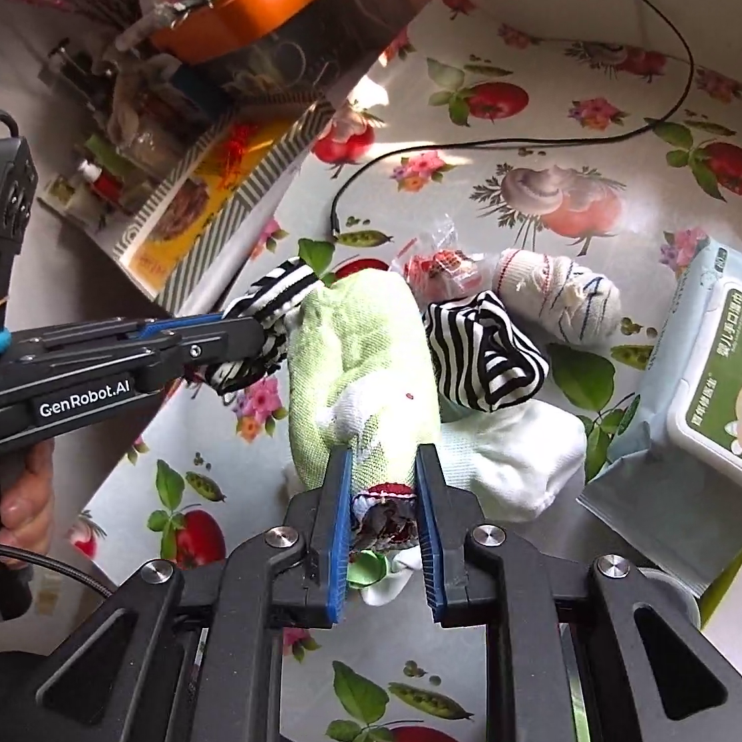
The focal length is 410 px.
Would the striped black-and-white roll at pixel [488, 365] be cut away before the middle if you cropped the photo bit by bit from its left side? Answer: no
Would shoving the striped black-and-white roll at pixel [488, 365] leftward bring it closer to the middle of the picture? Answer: yes
